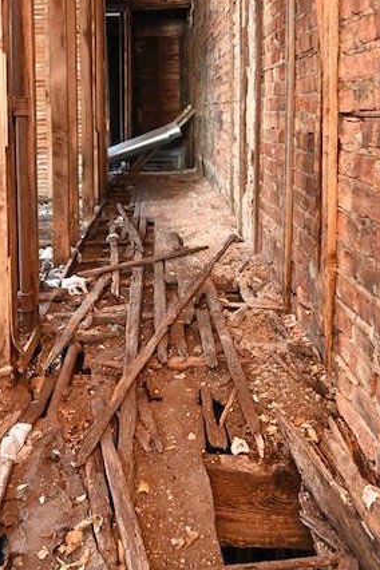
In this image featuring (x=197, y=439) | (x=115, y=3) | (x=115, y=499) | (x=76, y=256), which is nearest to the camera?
(x=115, y=499)

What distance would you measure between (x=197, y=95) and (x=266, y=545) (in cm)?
602

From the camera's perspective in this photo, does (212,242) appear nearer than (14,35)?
No

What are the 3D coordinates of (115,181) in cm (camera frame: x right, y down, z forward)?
(-106, -148, 647)

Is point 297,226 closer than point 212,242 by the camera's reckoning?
Yes

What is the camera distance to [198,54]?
20.1ft

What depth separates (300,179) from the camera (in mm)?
2121

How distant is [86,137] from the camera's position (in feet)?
14.2

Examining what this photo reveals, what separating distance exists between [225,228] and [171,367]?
2036 mm

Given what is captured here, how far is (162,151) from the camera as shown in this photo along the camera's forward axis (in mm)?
8445

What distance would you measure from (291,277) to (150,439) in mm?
1078

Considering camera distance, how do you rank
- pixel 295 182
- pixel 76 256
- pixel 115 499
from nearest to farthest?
pixel 115 499, pixel 295 182, pixel 76 256

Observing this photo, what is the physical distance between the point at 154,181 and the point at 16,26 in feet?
15.7

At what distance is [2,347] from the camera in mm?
1955

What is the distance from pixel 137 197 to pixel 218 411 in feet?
12.8

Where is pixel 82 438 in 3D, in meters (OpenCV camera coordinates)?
(-0.37, 0.47, 1.75)

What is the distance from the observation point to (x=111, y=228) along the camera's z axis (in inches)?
162

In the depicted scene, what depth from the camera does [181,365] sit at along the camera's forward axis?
2.17 metres

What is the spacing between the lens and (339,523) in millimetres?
1503

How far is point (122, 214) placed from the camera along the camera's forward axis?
14.7 feet

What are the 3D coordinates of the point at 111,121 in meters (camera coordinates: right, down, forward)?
(-1.58, -3.31, 8.93)

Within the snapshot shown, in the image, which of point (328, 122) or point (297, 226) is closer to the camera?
point (328, 122)

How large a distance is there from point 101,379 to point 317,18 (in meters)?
1.62
